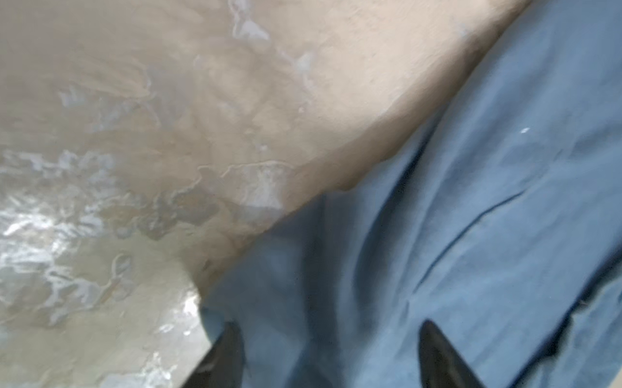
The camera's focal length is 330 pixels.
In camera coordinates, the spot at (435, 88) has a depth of 14.6 centimetres.
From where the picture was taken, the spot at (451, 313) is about 16.9 centimetres away.
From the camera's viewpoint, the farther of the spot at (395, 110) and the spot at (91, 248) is the spot at (395, 110).
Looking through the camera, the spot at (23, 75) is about 9.2 centimetres away.
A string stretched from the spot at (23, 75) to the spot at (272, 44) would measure 7.2 centimetres.
